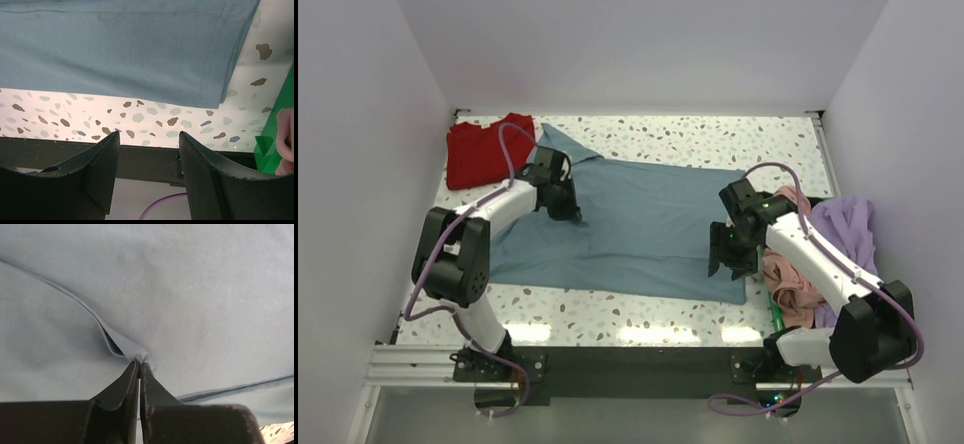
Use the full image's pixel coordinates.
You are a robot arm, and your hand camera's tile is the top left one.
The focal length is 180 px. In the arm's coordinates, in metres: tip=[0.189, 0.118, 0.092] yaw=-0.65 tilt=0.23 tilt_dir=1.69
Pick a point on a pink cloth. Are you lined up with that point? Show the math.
Pink cloth: pixel (287, 137)
Going straight down, the gripper lands at: (161, 80)
Gap right in the picture ≈ 0.098 m
Gap up in the picture ≈ 0.016 m (as if seen from straight overhead; perspective puts the point's pixel below the landing spot)
Picture right, in the arm's axes = (cos(yaw), sin(yaw)) = (cos(-0.65), sin(-0.65)) = (0.796, -0.605)
Picture up, in the arm's axes = (-sin(yaw), cos(yaw)) = (0.605, 0.796)
Move = gap right · picture right + gap up · picture up = 0.098 · (0.796, -0.605) + 0.016 · (0.605, 0.796) = (0.088, -0.047) m
Target = tip + move = (0.189, 0.118) + (0.088, -0.047) = (0.277, 0.071) m
Distance to move = √(0.088² + (-0.047)²) = 0.100 m
Lined up (within 0.02 m)? 0.100 ≥ 0.02, so no
